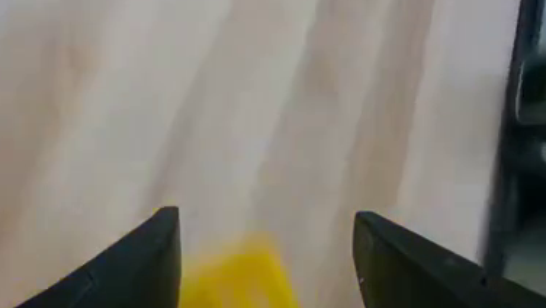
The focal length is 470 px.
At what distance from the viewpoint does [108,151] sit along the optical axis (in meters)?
0.235

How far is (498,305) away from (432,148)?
0.293 metres

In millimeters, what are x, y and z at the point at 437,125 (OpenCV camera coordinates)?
(118, -21, 353)

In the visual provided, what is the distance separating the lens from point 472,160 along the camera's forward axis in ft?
1.201

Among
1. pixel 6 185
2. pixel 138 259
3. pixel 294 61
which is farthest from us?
pixel 294 61

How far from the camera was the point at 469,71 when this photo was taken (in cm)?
37.9

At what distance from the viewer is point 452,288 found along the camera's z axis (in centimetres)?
7.2

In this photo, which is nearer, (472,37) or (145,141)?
(145,141)

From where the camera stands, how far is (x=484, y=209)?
0.364 metres

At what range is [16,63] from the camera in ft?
0.714

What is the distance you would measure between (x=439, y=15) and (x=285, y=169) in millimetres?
187

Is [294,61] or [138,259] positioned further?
[294,61]

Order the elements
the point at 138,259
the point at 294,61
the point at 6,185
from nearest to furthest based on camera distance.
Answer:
the point at 138,259, the point at 6,185, the point at 294,61

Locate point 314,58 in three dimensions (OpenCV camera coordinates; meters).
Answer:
(0.026, -0.061, 0.307)

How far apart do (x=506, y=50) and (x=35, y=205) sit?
376 mm

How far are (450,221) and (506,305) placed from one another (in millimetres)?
296

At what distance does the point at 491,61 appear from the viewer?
0.394 meters

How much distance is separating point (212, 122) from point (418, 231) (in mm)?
164

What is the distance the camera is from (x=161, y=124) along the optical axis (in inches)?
9.88

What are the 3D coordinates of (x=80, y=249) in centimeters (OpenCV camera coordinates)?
(-9.4, 4.7, 22.2)

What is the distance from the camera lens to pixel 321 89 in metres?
0.307

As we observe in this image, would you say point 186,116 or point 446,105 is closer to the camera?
point 186,116
